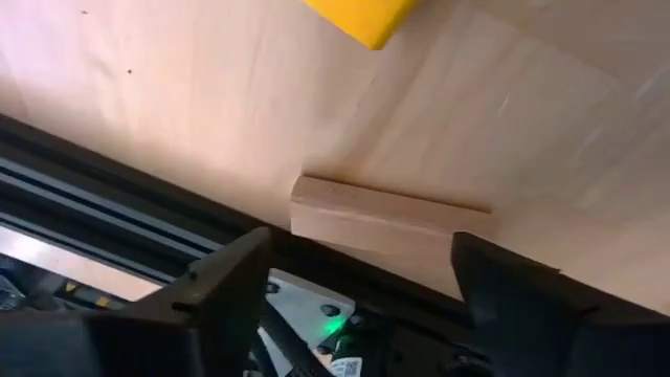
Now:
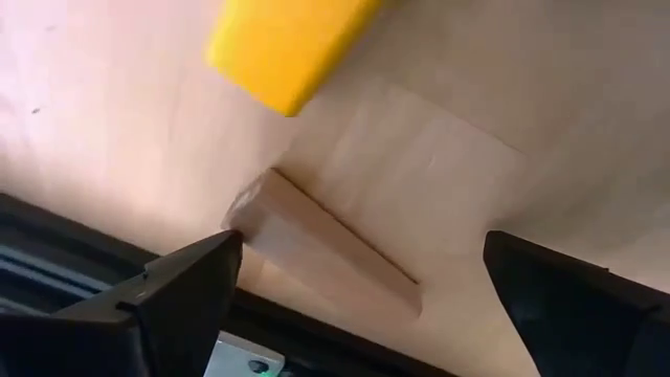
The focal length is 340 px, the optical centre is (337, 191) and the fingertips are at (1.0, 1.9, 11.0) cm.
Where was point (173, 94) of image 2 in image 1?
[253, 45]
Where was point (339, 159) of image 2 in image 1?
[411, 105]
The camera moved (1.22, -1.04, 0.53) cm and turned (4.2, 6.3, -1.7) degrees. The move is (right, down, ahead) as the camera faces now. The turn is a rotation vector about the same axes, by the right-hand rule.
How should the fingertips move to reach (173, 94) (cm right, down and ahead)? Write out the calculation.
Match in image 1: (253, 45)
Lens distortion: small
Without the rotation = (253, 45) rotated by (-4.2, -6.3, 1.7) degrees = (219, 66)
Disparity in x = 219 - 173 = 46 px
Pixels from centre = 219 - 337 = -118 px
Depth = (focal length · move right - pixels from centre · move ahead) / disparity = (340 · 1.22 - (-118) · 0.53) / 46 = (414.8 - (-62.54)) / 46 = 477.34 / 46 = 10.4 cm
Right of the camera = (x - centre x) · depth / focal length = (173 - 337) · 10.4 / 340 = -5.0 cm
Down from the camera = (y - centre y) · depth / focal length = (94 - 191) · 10.4 / 340 = -3.0 cm
From the fingertips = (right, down, depth) - fingertips = (-5.0, -3.0, 10.4) - (1.0, 1.9, 11.0) = (-6.0, -4.9, -0.6) cm
If I closed now, would that point be between the fingertips? no
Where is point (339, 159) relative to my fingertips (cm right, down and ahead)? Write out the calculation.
Match in image 1: (411, 105)
Lens distortion: small
Without the rotation = (411, 105) rotated by (-4.2, -6.3, 1.7) degrees = (374, 134)
Disparity in x = 374 - 339 = 35 px
Pixels from centre = 374 - 337 = 37 px
Depth = (focal length · move right - pixels from centre · move ahead) / disparity = (340 · 1.22 - 37 · 0.53) / 35 = (414.8 - 19.61) / 35 = 395.19 / 35 = 11.3 cm
Right of the camera = (x - centre x) · depth / focal length = (339 - 337) · 11.3 / 340 = 0.1 cm
Down from the camera = (y - centre y) · depth / focal length = (159 - 191) · 11.3 / 340 = -1.1 cm
From the fingertips = (right, down, depth) - fingertips = (0.1, -1.1, 11.3) - (1.0, 1.9, 11.0) = (-0.9, -3.0, 0.3) cm
If I closed now, would that point be between the fingertips? no
